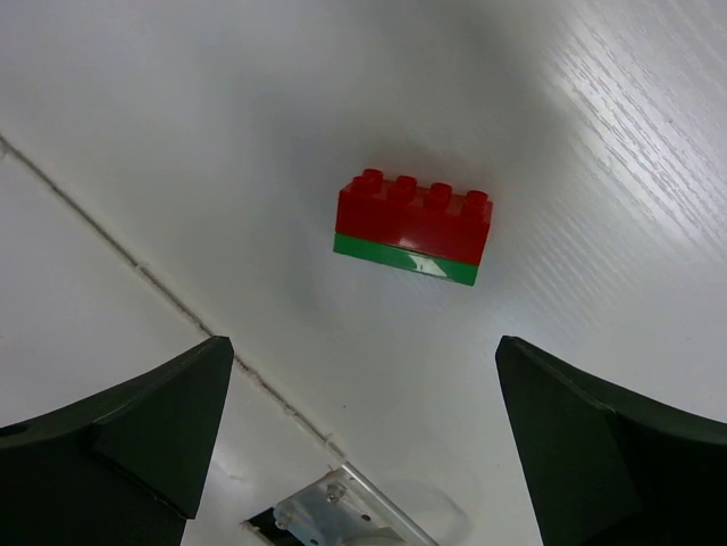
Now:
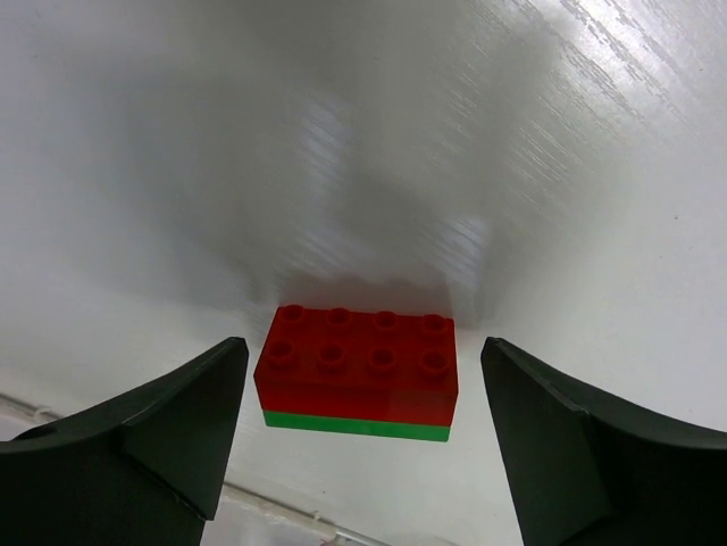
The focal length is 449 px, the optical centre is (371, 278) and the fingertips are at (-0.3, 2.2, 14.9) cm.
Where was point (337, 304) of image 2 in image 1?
[406, 172]
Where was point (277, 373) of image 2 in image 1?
[355, 192]
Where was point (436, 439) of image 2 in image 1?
[464, 282]
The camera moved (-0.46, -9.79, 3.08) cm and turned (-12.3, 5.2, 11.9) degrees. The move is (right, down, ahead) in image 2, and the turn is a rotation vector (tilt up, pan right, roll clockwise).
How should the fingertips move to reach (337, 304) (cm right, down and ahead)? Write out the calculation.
Same point in image 1: (406, 172)
Lens distortion: small
With the camera's turn undone = (406, 172) rotated by (12.3, -5.2, -11.9) degrees = (332, 63)
Parallax in y = 63 - 304 = -241 px
Pixels from centre = 63 - 278 = -215 px
Depth = (focal length * move down - pixels from centre * move ahead) / parallax = (449 * (-9.79) - (-215) * 3.08) / (-241) = (-4395.71 - (-662.2)) / (-241) = -3733.51 / (-241) = 15.5 cm
Right of the camera = (x - centre x) * depth / focal length = (337 - 371) * 15.5 / 449 = -1.2 cm
Down from the camera = (y - centre y) * depth / focal length = (304 - 278) * 15.5 / 449 = 0.9 cm
From the fingertips = (right, down, depth) - fingertips = (-1.2, 0.9, 15.5) - (-0.3, 2.2, 14.9) = (-0.9, -1.3, 0.6) cm
Is that point where the fingertips would close? maybe
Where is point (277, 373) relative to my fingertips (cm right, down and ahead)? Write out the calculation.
Same point in image 1: (355, 192)
Lens distortion: small
With the camera's turn undone = (355, 192) rotated by (12.3, -5.2, -11.9) degrees = (282, 96)
Parallax in y = 96 - 373 = -277 px
Pixels from centre = 96 - 278 = -182 px
Depth = (focal length * move down - pixels from centre * move ahead) / parallax = (449 * (-9.79) - (-182) * 3.08) / (-277) = (-4395.71 - (-560.56)) / (-277) = -3835.15 / (-277) = 13.8 cm
Right of the camera = (x - centre x) * depth / focal length = (277 - 371) * 13.8 / 449 = -2.9 cm
Down from the camera = (y - centre y) * depth / focal length = (373 - 278) * 13.8 / 449 = 2.9 cm
From the fingertips = (right, down, depth) - fingertips = (-2.9, 2.9, 13.8) - (-0.3, 2.2, 14.9) = (-2.6, 0.7, -1.1) cm
Is that point where the fingertips would close? maybe
